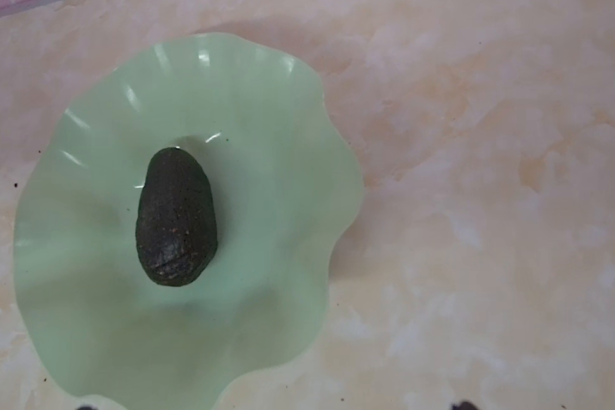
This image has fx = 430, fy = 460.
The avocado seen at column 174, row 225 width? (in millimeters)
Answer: The real-world width of the avocado seen at column 174, row 225 is close to 50mm.
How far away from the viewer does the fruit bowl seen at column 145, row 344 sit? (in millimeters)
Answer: The fruit bowl seen at column 145, row 344 has a depth from the camera of 261mm.
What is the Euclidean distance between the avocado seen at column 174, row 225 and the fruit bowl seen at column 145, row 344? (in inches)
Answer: The fruit bowl seen at column 145, row 344 lies at a distance from the avocado seen at column 174, row 225 of about 2.8in.
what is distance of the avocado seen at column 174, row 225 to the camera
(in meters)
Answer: The estimated depth of the avocado seen at column 174, row 225 from the camera is 0.263m.
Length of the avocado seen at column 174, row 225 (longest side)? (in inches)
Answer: The longest visible dimension of the avocado seen at column 174, row 225 is 3.5in.
